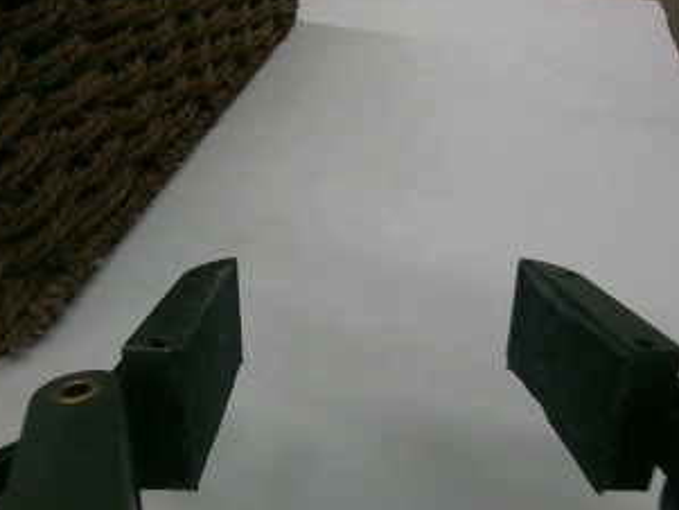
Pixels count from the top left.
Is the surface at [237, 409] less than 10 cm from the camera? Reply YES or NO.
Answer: NO
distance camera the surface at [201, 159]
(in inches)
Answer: roughly 8.3 in
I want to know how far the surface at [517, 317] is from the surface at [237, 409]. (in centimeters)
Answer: roughly 7.7 cm
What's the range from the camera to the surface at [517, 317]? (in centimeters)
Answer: roughly 9.9 cm
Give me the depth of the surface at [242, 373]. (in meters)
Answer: roughly 0.140 m
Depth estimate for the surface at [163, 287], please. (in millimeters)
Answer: roughly 161 mm
